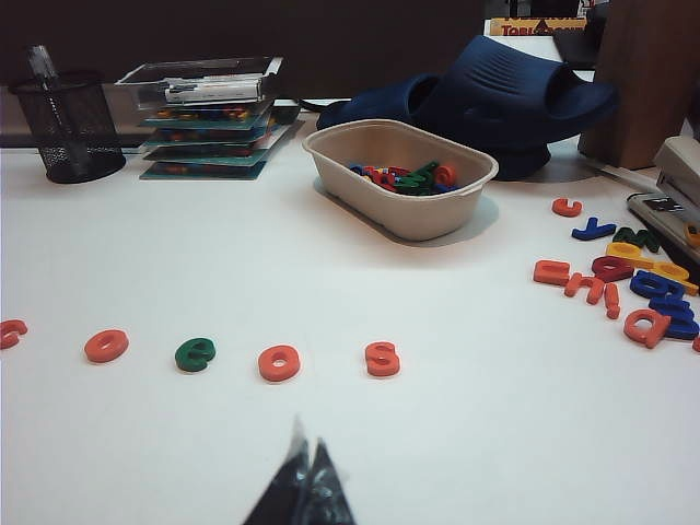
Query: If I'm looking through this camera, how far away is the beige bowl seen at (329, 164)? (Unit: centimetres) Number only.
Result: 43
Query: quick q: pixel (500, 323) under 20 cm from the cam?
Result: no
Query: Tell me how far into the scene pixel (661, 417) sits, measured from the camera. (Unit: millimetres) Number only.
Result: 254
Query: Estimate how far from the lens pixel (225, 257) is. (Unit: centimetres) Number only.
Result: 40
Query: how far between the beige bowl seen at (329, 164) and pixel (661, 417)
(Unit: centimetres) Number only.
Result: 30
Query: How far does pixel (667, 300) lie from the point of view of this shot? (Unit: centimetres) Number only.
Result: 32
